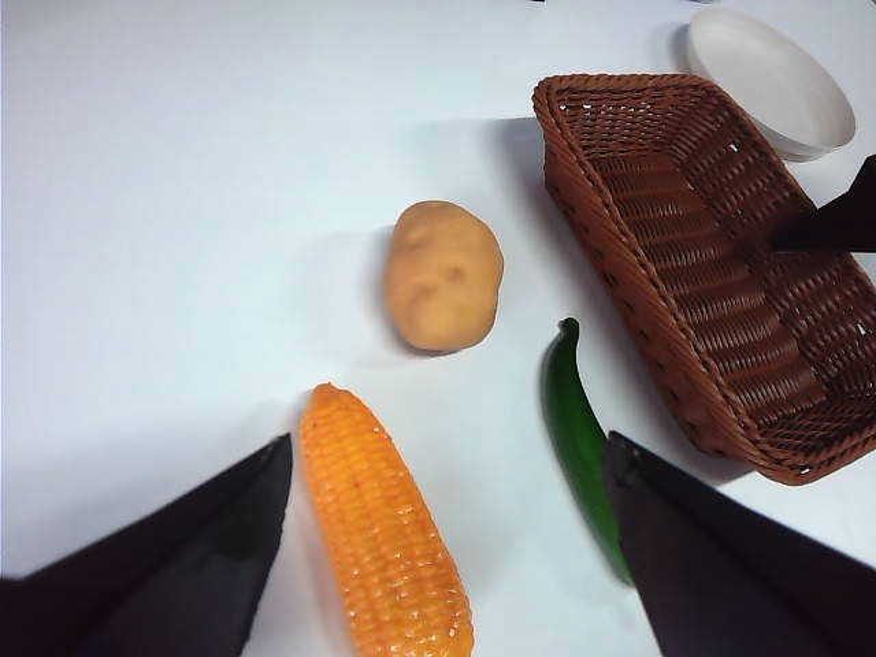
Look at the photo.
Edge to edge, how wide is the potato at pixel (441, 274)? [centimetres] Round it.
6 centimetres

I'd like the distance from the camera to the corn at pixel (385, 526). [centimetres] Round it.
24 centimetres

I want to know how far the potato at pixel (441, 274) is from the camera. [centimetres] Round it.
31 centimetres

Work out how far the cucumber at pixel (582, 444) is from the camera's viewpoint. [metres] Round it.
0.33 metres

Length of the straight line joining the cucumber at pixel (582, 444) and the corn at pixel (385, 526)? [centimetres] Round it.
13 centimetres

